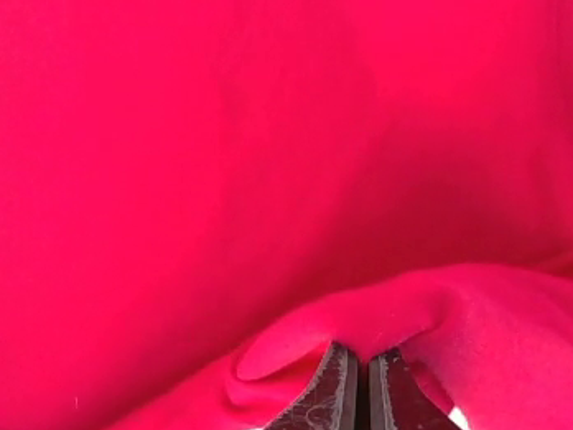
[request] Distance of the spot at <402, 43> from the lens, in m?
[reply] 0.270 m.
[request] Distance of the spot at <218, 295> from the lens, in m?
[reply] 0.306 m.
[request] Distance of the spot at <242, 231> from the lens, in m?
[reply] 0.298 m.
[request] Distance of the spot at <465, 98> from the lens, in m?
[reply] 0.270 m.
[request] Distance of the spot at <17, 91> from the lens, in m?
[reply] 0.303 m.
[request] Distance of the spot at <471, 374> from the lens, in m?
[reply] 0.168 m.
